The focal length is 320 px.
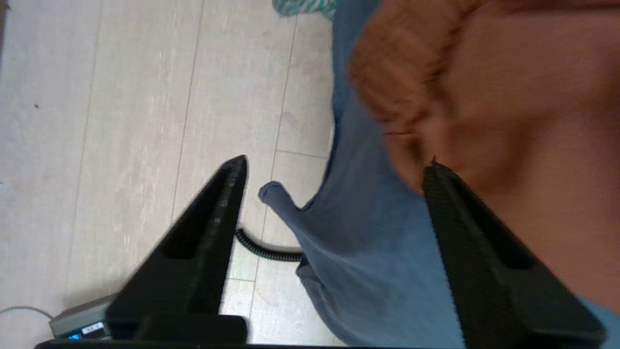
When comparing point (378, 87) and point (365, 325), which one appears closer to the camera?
point (378, 87)

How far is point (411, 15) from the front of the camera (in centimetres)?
13.2

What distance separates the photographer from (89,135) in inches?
26.23

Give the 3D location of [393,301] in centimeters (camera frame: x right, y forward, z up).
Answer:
(5.0, 19.0, -7.3)

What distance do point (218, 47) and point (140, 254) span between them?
0.47m

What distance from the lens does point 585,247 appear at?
13.5cm

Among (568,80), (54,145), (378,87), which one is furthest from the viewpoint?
(54,145)

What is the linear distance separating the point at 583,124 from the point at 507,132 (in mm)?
26

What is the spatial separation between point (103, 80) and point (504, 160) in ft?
2.51

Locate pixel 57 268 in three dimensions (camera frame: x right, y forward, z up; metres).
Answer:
(-0.545, 0.674, -0.188)

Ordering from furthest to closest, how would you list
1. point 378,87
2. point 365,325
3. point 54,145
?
point 54,145, point 365,325, point 378,87

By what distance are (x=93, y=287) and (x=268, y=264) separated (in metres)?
0.38

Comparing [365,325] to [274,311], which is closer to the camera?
[365,325]

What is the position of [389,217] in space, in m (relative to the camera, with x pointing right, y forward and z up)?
(0.045, 0.178, -0.021)

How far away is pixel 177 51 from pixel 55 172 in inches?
14.48

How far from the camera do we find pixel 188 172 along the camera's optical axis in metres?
0.69

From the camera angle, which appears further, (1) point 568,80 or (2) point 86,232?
(2) point 86,232

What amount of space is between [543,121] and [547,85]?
1.5cm

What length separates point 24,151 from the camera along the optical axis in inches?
26.00

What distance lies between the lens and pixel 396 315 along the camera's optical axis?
0.19 meters

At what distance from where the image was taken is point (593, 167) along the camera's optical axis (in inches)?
4.95

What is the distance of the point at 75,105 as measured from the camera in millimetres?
661

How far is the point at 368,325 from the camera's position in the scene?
218 mm
